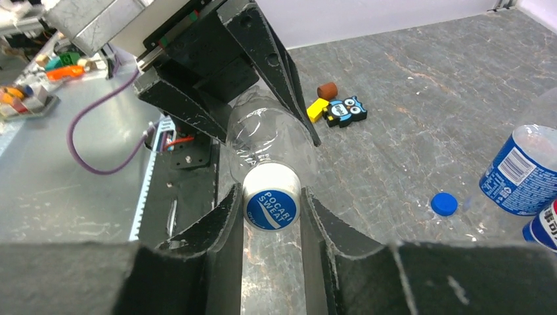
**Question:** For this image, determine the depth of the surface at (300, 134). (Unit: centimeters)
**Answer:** About 18.0 cm

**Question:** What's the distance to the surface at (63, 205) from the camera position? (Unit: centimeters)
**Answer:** About 47.3 cm

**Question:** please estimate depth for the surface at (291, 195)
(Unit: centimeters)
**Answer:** About 13.5 cm

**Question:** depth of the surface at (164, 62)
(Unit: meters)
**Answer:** About 0.183 m

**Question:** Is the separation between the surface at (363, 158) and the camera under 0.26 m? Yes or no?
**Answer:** No

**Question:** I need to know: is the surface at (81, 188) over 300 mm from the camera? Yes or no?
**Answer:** Yes

